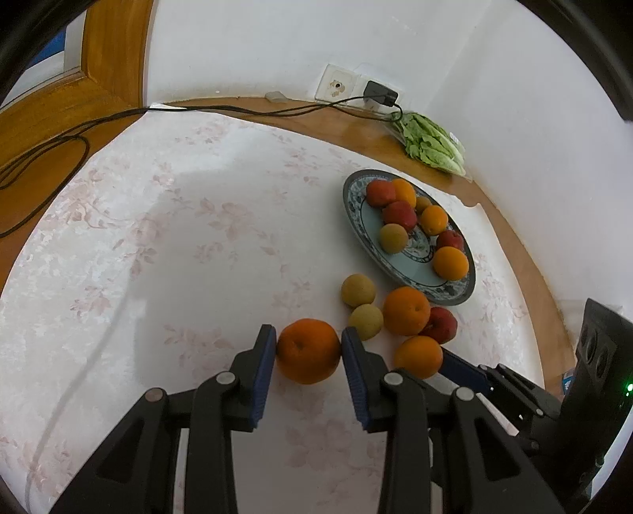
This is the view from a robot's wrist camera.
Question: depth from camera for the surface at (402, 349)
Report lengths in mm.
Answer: Approx. 147 mm.

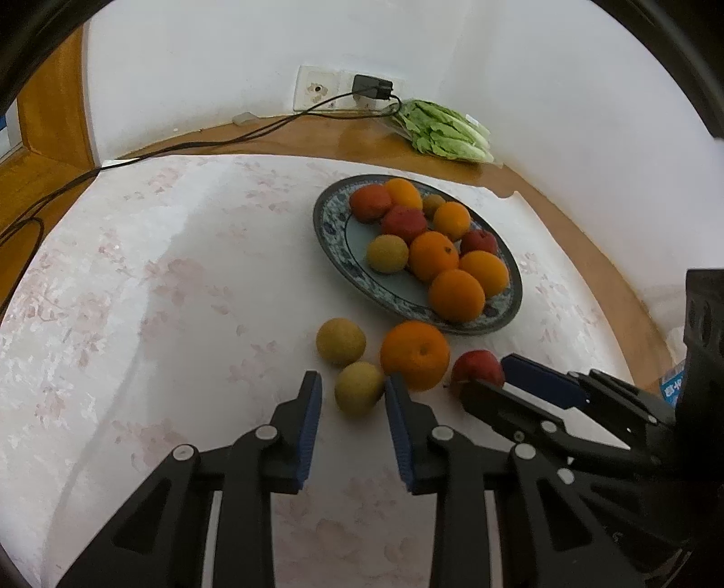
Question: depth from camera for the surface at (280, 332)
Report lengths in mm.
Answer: Approx. 147 mm.

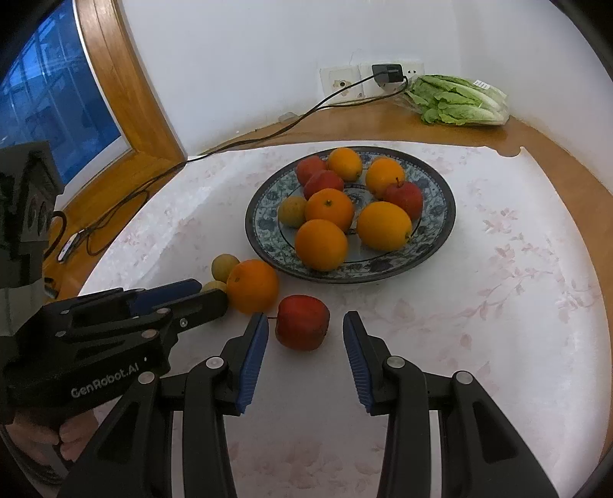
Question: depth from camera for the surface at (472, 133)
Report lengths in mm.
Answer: Approx. 271 mm.

